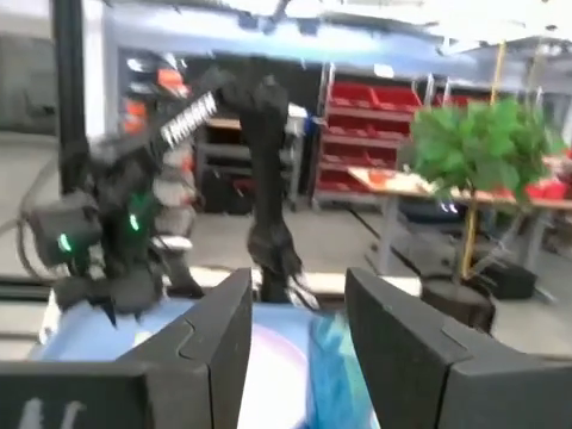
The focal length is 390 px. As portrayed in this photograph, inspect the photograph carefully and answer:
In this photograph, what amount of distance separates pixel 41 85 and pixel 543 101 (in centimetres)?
583.2

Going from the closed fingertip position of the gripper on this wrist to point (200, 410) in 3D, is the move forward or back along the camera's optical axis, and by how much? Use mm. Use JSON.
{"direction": "back", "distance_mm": 57}

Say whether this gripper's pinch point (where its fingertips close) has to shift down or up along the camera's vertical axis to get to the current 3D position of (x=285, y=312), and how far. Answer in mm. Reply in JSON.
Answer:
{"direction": "down", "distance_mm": 156}

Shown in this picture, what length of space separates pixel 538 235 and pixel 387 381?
345.9 cm

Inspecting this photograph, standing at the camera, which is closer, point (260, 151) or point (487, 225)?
point (260, 151)

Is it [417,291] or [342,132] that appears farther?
[342,132]

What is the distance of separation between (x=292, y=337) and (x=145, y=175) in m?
0.362

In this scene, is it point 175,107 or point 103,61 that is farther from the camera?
point 103,61

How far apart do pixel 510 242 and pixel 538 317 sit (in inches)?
36.48

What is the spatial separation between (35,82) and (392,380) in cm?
499.5

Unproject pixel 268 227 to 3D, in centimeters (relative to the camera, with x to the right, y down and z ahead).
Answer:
(-3.2, 2.2, 68.0)

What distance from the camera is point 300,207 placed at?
4579 mm

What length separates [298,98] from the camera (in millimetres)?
4356

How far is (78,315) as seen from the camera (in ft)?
1.998

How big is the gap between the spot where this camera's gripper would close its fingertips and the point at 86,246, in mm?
401

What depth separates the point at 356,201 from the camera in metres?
4.592

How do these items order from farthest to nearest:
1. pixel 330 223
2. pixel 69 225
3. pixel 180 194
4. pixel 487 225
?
pixel 330 223 → pixel 487 225 → pixel 180 194 → pixel 69 225

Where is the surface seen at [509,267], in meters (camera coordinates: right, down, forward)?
(1.530, 0.366, 2.730)

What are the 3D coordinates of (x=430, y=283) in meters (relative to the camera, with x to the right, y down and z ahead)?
(0.257, 0.123, 0.702)

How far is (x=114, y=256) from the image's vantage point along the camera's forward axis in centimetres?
47.7

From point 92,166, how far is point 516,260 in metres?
3.372

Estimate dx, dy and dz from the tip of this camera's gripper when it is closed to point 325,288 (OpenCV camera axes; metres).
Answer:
(0.078, 0.136, 0.697)

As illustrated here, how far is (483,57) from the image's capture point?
451.6cm

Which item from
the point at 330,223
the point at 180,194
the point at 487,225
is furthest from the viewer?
the point at 330,223

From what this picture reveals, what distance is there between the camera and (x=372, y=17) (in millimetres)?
4327

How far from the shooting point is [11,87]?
393.2 centimetres

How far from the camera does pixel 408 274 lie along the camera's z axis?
3.113 metres
